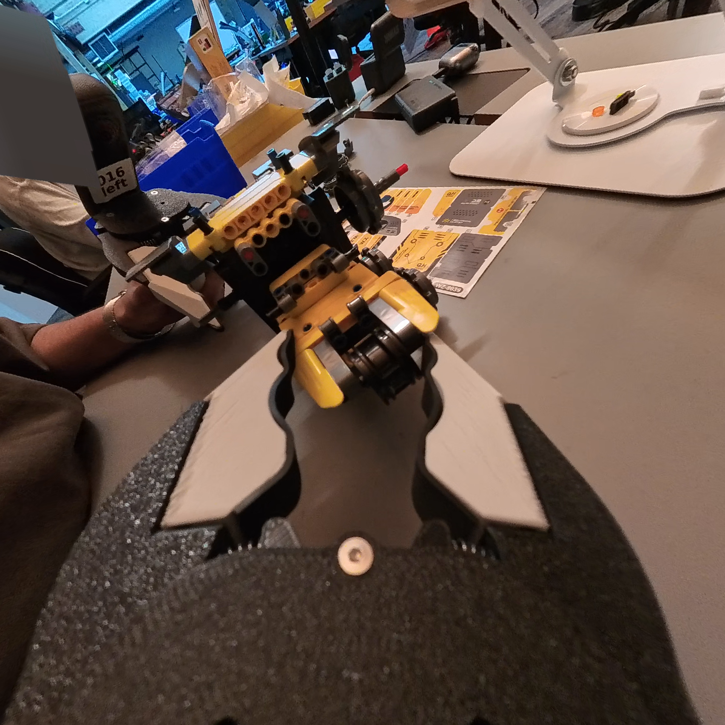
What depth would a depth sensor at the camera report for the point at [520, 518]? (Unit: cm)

6.2

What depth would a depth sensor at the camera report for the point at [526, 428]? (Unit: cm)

8.3

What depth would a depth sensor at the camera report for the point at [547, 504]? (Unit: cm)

6.4

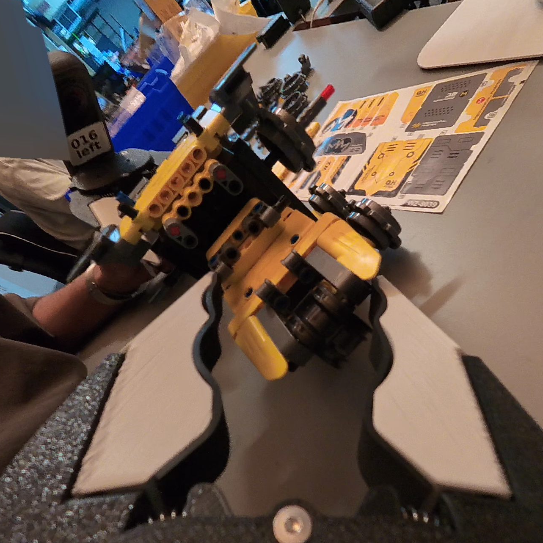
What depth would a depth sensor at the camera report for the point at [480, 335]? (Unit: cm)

14.8

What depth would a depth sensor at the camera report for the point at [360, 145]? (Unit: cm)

30.9

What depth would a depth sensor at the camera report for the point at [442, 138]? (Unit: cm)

24.4

